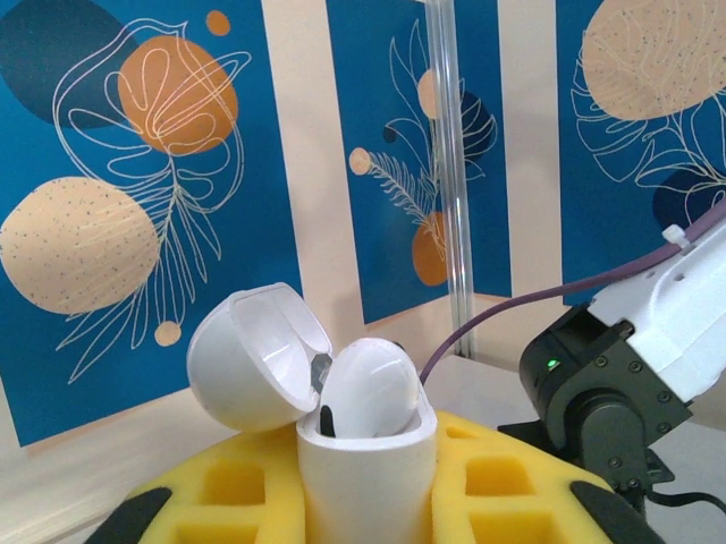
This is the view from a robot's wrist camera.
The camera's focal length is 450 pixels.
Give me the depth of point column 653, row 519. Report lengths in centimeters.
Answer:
around 47.9 centimeters
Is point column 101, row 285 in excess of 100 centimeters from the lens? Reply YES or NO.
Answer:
NO
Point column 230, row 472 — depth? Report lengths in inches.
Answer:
around 2.7 inches
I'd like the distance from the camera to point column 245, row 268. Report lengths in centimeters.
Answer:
around 70.1 centimeters
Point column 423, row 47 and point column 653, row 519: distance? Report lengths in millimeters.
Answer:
around 876 millimeters
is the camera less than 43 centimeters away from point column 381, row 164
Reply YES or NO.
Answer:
NO
